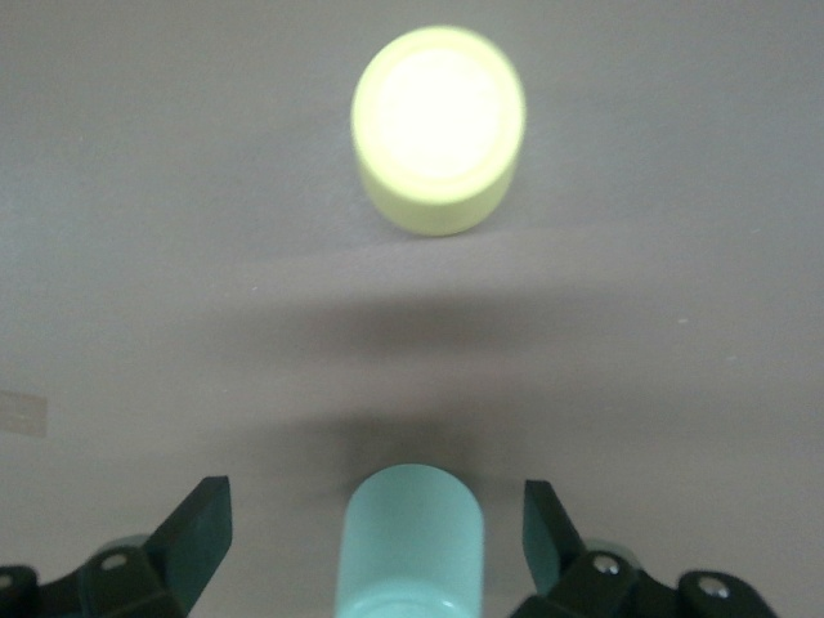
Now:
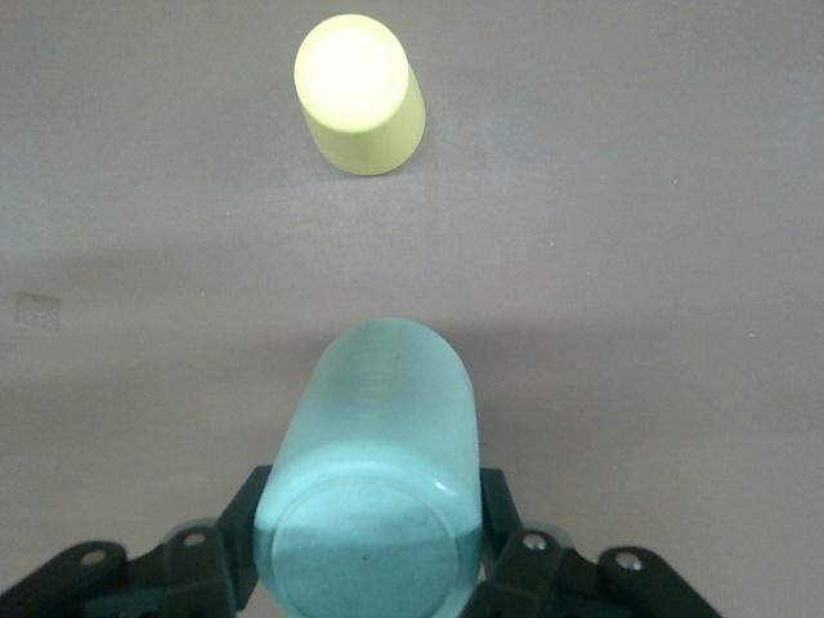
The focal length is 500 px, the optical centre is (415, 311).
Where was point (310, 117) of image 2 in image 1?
[374, 180]
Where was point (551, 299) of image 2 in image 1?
[679, 392]
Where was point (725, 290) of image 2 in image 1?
out of view
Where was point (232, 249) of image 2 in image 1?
[260, 332]
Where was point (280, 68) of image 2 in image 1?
[319, 96]
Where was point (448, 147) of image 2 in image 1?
[544, 196]
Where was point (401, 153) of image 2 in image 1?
[485, 210]
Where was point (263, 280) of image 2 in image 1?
[301, 371]
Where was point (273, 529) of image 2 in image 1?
moved
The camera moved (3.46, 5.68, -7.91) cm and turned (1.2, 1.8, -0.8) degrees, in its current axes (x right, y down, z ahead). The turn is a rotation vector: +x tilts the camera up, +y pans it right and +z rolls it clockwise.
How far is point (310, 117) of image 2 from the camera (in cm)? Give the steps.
Same point in image 1: (374, 180)
Lens distortion: small
Without the rotation = (374, 180) rotated by (-1.2, -1.8, 0.8) degrees = (360, 190)
Parallax in y = 190 − 117 = 73 px
Pixels from centre = 190 − 311 = -121 px
Depth = (focal length × move down − pixels from centre × move ahead) ÷ parallax = (500 × 5.68 − (-121) × (-7.91)) ÷ 73 = (2840 − 957.11) ÷ 73 = 1882.89 ÷ 73 = 25.8 cm
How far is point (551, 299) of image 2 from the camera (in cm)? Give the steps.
Same point in image 1: (679, 392)
Lens distortion: small
Without the rotation = (679, 392) rotated by (-1.2, -1.8, 0.8) degrees = (659, 405)
Parallax in x = 659 − 551 = 108 px
Pixels from centre = 659 − 415 = 244 px
Depth = (focal length × move right − pixels from centre × move ahead) ÷ parallax = (500 × 3.46 − 244 × (-7.91)) ÷ 108 = (1730 − (-1930.04)) ÷ 108 = 3660.04 ÷ 108 = 33.9 cm
